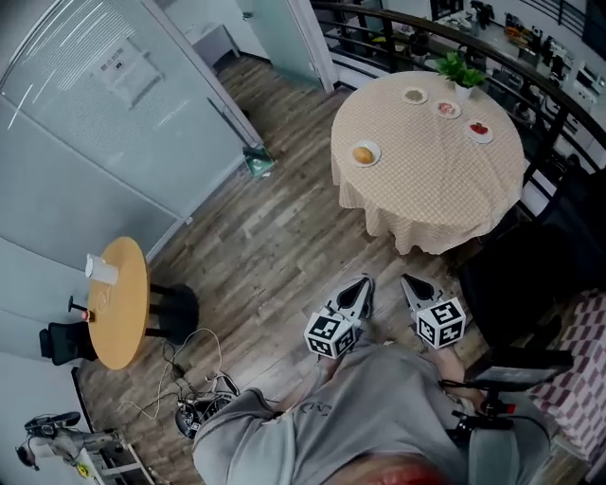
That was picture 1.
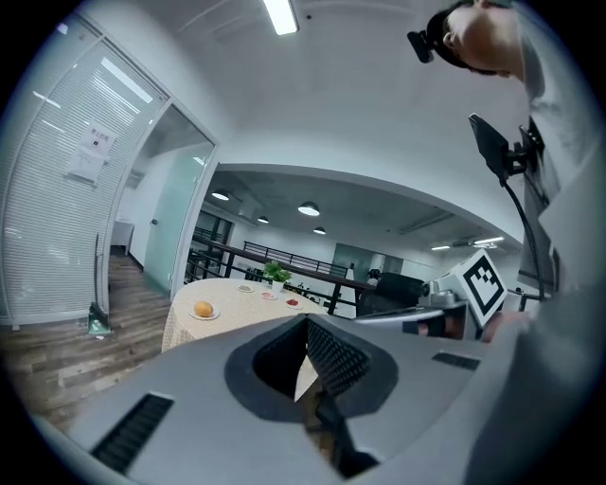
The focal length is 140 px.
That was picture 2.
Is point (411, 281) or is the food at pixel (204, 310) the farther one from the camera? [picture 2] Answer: point (411, 281)
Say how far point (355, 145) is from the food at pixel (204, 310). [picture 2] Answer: about 206.3cm
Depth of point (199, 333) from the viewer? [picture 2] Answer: about 42.5cm
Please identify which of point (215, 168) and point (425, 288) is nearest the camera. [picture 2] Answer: point (425, 288)
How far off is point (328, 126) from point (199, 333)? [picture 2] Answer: about 234.0cm
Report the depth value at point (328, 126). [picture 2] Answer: about 156.9cm
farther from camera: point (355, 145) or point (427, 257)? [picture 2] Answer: point (427, 257)
